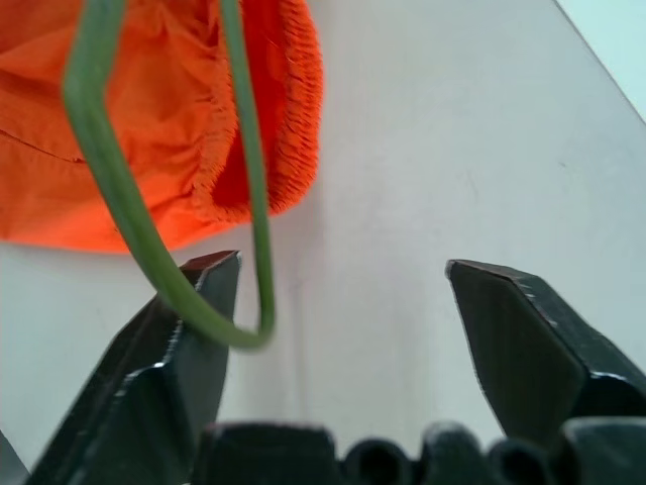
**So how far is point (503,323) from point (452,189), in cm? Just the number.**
14.4

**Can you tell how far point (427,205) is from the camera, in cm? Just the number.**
20.3

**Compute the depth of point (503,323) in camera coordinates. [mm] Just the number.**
75

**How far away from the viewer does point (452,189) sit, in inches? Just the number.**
8.2

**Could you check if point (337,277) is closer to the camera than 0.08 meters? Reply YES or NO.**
NO.

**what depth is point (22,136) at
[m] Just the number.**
0.164

